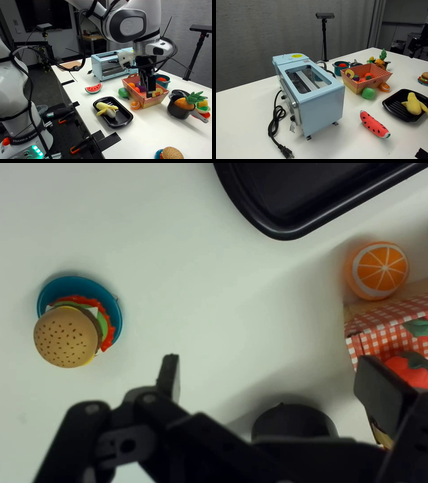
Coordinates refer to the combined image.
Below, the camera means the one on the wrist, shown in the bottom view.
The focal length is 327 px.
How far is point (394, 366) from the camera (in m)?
0.359
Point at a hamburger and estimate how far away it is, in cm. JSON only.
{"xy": [65, 336], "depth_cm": 32.7}
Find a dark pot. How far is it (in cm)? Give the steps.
Pixel: (293, 422)
Opposite edges: (254, 423), (329, 418)
Apparent size = √((329 - 254)² + (423 - 418)²) = 75 px
True size ≈ 9.2 cm
Distance from the camera = focal length × true size / apparent size = 327 × 9.2 / 75 = 40.1 cm
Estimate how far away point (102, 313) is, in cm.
36.1
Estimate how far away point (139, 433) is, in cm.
11.4
